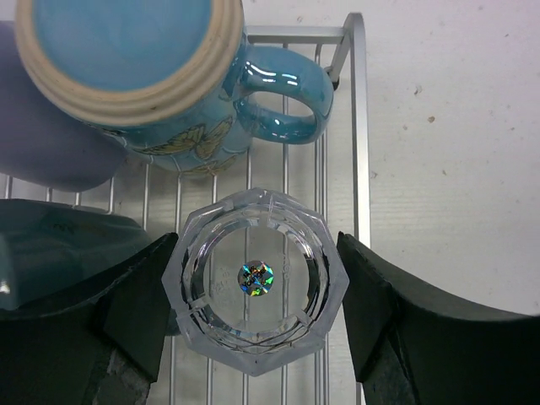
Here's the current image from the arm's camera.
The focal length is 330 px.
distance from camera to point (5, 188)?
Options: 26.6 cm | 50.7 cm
26.6 cm
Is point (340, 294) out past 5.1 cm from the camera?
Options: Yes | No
Yes
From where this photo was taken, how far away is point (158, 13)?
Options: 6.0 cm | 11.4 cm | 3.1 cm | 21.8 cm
11.4 cm
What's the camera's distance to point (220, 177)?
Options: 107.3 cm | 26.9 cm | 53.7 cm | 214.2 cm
26.9 cm
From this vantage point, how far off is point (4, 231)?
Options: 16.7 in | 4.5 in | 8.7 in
4.5 in
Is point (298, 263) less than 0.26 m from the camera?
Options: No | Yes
Yes
